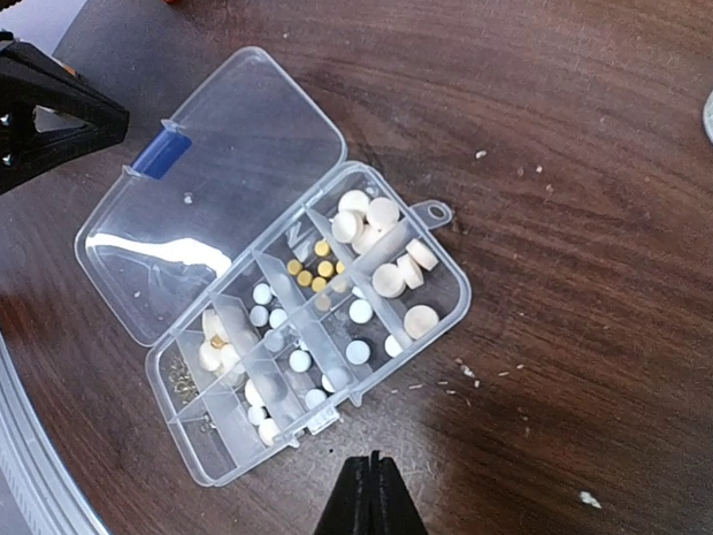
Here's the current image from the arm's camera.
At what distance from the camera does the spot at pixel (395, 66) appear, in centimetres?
15.3

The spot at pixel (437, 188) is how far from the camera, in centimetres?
13.5

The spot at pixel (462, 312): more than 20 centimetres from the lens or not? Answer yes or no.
No.

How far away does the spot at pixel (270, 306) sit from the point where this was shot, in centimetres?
14.8

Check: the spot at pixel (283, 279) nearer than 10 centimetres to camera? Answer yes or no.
No.

